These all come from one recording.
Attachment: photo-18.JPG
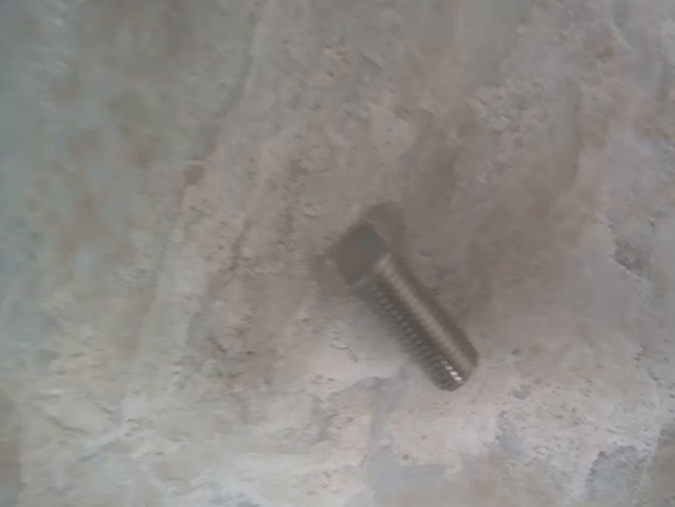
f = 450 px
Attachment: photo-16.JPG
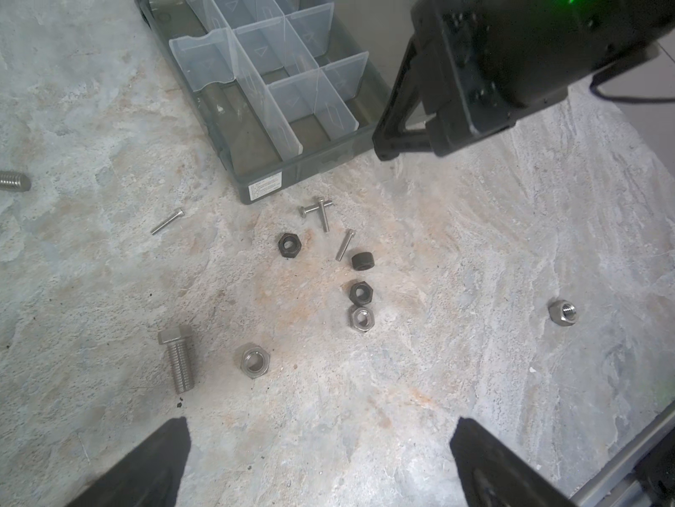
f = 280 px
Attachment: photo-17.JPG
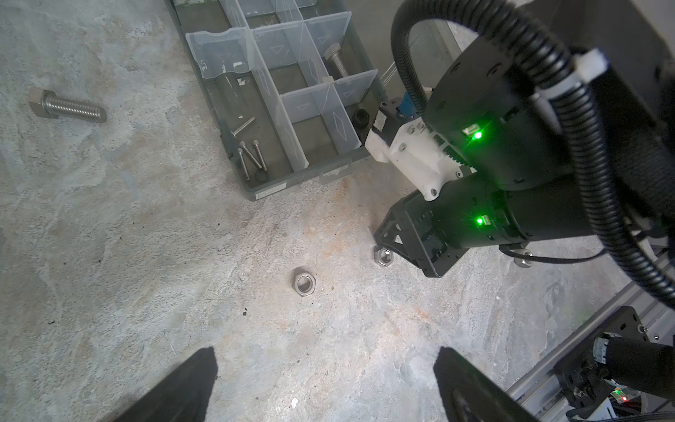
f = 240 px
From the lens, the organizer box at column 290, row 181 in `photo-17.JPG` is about 0.253 m away.
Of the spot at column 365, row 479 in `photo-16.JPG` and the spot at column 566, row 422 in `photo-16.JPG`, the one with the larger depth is the spot at column 566, row 422 in `photo-16.JPG`.
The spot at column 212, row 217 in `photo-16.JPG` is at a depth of 0.277 m.
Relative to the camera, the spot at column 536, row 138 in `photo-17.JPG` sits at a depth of 0.120 m.
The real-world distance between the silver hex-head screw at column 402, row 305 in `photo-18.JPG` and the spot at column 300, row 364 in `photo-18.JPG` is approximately 0.035 m.
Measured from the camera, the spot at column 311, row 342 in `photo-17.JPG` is 0.263 m away.
